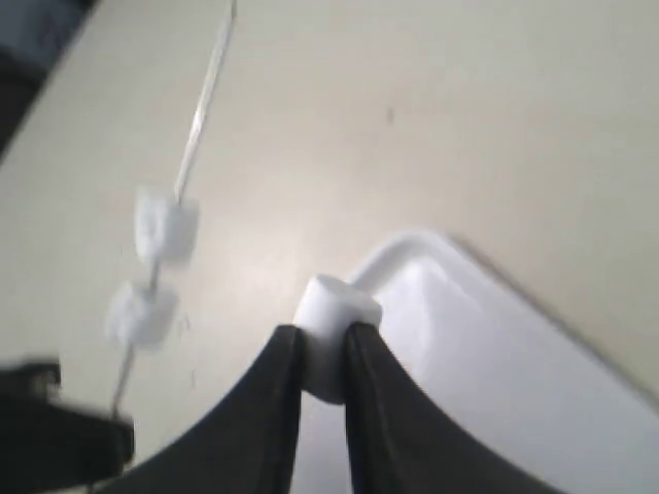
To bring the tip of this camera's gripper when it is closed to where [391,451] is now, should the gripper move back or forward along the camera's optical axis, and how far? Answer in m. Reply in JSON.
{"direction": "back", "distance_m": 0.051}

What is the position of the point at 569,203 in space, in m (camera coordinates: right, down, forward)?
(0.134, -0.013, 0.284)

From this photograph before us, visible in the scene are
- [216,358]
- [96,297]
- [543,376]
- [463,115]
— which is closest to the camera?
[543,376]

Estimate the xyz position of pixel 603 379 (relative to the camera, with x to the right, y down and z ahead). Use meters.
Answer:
(0.129, 0.072, 0.241)

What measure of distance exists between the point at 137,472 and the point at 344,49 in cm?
43.8

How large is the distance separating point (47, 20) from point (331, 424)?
1.537 m

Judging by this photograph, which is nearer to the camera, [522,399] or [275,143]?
[522,399]

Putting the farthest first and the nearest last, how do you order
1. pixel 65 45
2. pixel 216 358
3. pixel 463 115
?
pixel 65 45
pixel 216 358
pixel 463 115

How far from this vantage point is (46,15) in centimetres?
143.0

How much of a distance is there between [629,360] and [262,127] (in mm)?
352

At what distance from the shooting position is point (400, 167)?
36.3 centimetres

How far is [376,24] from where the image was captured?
445 millimetres

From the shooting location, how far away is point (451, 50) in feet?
1.253

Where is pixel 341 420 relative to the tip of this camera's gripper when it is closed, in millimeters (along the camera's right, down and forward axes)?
(8, 86, 188)

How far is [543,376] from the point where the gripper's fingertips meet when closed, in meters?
0.173

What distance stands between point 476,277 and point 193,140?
354 mm

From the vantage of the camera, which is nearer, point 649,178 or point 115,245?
point 649,178

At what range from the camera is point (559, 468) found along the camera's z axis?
0.235 metres

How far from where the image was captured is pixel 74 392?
19.05 inches

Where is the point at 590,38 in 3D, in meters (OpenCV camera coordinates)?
(0.164, -0.117, 0.319)

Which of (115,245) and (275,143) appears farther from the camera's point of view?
(115,245)

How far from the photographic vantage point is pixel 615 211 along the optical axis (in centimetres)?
26.8

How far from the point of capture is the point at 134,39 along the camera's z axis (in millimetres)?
750

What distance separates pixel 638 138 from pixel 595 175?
0.029 m

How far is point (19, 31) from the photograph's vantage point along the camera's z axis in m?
1.374

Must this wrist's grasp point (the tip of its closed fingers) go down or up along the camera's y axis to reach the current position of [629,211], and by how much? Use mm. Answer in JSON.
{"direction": "up", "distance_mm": 39}

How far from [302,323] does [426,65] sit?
31.8 centimetres
